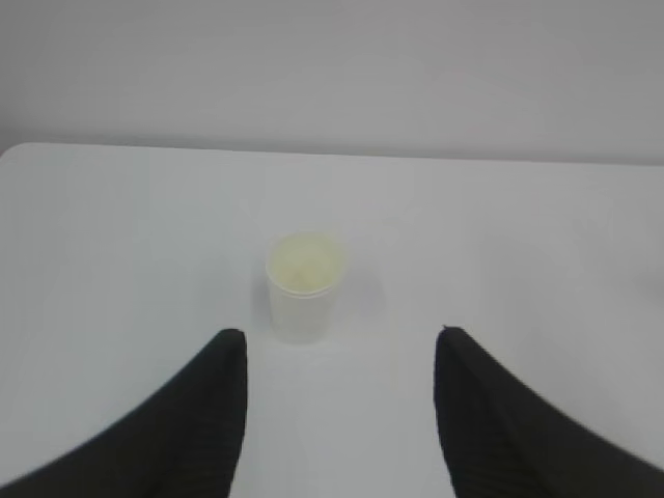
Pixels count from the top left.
Input: Range to pixel x=285, y=98?
(A) 2664 mm (B) 313 mm (C) 639 mm (D) 1305 mm
Output: C
Input: I'm wondering how far pixel x=145, y=256 is from pixel x=285, y=98.
(A) 423 mm (B) 267 mm
Output: B
Input: How far off is pixel x=608, y=118 from pixel x=522, y=352?
(A) 724 mm (B) 115 mm (C) 213 mm (D) 392 mm
Output: D
